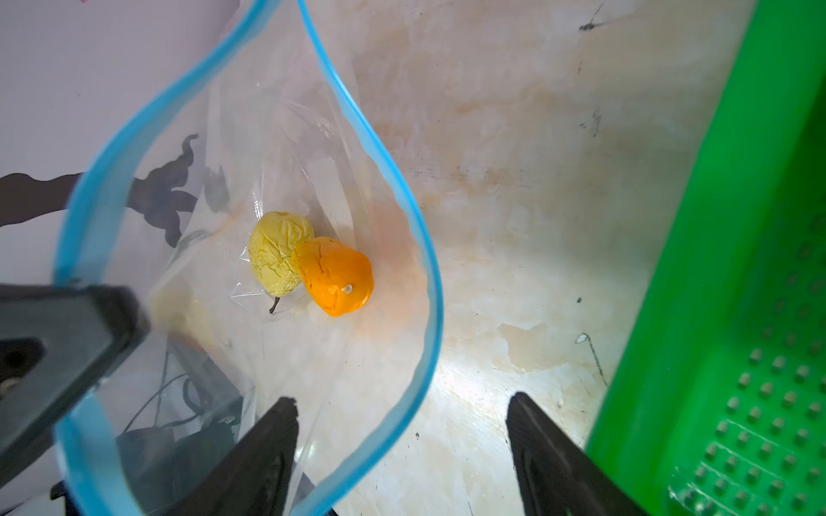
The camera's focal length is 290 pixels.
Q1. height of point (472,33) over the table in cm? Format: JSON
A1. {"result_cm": 0.0}

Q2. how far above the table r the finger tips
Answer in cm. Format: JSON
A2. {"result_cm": 12.6}

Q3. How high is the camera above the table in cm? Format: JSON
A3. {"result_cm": 20.5}

